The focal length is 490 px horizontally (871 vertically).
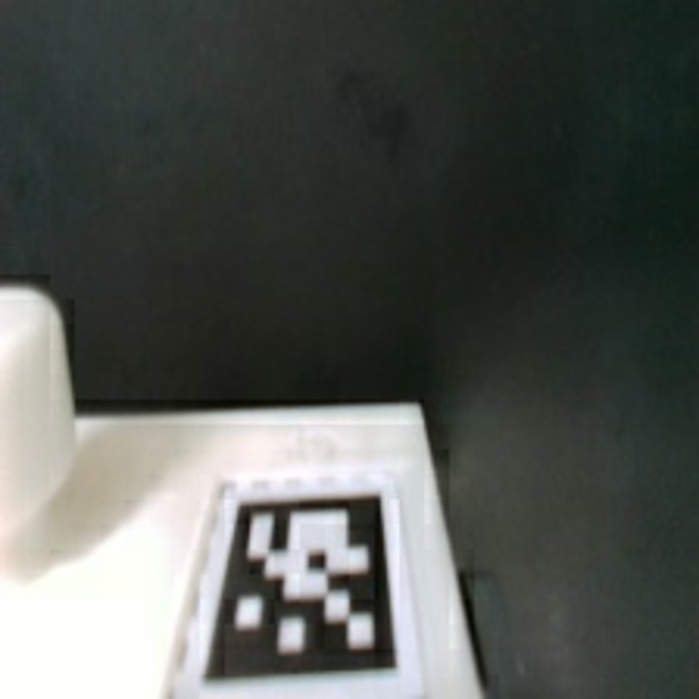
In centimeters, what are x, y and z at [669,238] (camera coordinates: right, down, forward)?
(5.9, -1.1, 9.2)

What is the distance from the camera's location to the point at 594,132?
89 millimetres

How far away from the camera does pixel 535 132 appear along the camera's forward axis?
0.089m

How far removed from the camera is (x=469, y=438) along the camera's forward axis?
0.325ft

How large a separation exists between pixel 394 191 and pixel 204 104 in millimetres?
35

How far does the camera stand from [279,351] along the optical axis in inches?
3.77

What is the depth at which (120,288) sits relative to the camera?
94 mm

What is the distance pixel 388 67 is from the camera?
0.087 meters

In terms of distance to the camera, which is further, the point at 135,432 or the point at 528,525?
the point at 528,525

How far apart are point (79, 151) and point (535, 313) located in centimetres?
8.6

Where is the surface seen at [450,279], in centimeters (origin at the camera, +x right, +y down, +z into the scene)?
(1.8, -0.7, 9.3)

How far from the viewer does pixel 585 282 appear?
0.093 metres

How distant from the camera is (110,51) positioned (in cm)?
8.6

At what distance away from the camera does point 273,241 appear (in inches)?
3.62

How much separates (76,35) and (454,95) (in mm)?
66

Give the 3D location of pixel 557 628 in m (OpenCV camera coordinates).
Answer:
(0.044, 0.034, 0.106)

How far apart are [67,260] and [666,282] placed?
11.3cm

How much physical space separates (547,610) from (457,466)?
0.028 meters
